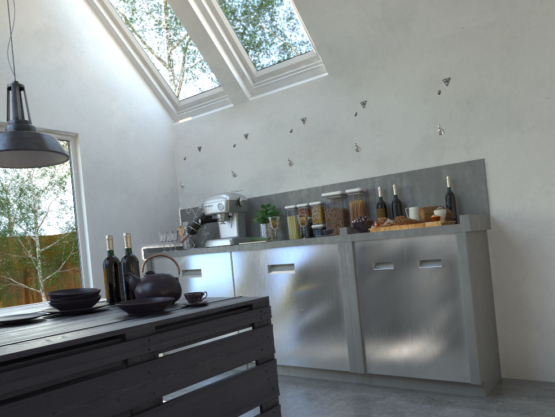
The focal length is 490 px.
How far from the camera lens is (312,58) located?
4280 millimetres

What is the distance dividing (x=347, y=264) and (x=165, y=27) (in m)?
2.72

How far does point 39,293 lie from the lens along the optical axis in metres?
3.68

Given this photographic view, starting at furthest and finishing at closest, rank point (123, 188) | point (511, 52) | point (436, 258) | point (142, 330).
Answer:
1. point (123, 188)
2. point (511, 52)
3. point (436, 258)
4. point (142, 330)

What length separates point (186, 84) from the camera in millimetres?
4920

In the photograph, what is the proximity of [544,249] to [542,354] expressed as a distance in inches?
26.4

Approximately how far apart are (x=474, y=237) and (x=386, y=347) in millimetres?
888

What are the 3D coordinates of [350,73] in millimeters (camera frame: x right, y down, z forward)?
(571, -1055, 4085)

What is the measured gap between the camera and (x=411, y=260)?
324 centimetres

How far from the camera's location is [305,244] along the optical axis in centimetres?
362

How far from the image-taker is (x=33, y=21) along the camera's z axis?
3.92m

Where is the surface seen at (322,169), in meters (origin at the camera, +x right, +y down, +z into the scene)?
(0.37, -0.32, 4.20)

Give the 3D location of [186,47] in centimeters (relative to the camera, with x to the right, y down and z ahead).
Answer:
(-82, -147, 460)

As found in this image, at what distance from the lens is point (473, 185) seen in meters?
3.57

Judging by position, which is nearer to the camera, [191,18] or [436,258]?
[436,258]

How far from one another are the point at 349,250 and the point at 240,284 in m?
1.00

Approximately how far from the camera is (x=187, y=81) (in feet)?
16.0

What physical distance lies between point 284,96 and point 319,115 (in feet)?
1.28

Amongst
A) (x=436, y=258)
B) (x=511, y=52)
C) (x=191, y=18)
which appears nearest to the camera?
(x=436, y=258)

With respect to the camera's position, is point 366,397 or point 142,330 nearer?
point 142,330

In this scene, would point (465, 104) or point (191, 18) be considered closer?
point (465, 104)

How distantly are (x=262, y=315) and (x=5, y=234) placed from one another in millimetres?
2471

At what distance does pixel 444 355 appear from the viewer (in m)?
3.12
